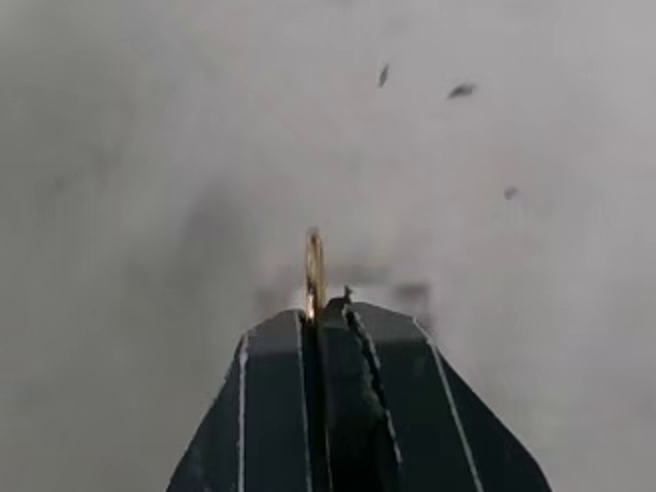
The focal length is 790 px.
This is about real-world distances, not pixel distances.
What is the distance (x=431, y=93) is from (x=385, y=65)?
0.012 meters

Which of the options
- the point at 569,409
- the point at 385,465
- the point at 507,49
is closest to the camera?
the point at 385,465

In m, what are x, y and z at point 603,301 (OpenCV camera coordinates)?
(0.050, 0.010, 0.150)

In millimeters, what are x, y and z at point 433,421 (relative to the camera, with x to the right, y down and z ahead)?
(9, 15, 70)

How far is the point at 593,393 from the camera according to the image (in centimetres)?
14.1

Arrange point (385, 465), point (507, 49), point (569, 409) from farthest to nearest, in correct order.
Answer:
point (507, 49), point (569, 409), point (385, 465)

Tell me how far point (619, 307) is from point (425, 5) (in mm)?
79

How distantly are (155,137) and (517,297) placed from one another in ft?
0.255

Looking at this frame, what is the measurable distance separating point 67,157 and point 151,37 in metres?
0.035

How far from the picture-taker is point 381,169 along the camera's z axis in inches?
6.32

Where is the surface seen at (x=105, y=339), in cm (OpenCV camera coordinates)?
(-4.0, 1.7, 13.8)

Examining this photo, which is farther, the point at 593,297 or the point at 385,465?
the point at 593,297

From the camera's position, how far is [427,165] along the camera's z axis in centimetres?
16.2

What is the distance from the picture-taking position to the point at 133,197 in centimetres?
15.3

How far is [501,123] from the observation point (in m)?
0.168

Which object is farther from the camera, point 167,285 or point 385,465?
point 167,285

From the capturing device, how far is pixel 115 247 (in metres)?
0.148

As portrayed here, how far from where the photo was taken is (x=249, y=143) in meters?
0.161

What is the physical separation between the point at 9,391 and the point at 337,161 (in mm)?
77

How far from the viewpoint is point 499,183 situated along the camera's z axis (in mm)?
161

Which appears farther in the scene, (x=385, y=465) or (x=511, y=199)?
(x=511, y=199)

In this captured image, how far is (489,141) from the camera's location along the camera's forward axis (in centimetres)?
16.6

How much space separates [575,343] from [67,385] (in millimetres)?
91
